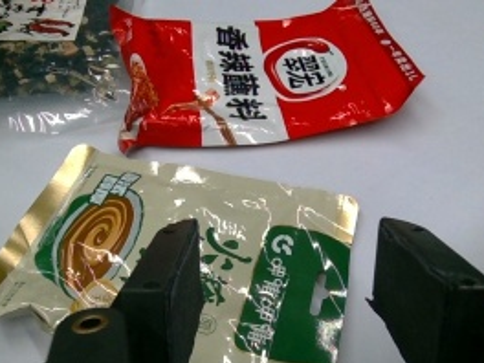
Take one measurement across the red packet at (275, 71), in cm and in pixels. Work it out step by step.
Physical size ~ 19.7 cm
Opposite edges: (132, 79), (414, 64)
Size in the image = sqrt((414 - 132)**2 + (79 - 64)**2) = 282 px
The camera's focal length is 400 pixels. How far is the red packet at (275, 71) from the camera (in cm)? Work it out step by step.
Depth = focal length * physical size / size in the image = 400 * 19.7 / 282 = 27.9 cm
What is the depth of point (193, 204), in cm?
23.1
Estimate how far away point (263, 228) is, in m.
0.225
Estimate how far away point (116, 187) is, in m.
0.235
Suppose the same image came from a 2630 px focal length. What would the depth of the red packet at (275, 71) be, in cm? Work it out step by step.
Depth = focal length * physical size / size in the image = 2630 * 19.7 / 282 = 183.7 cm
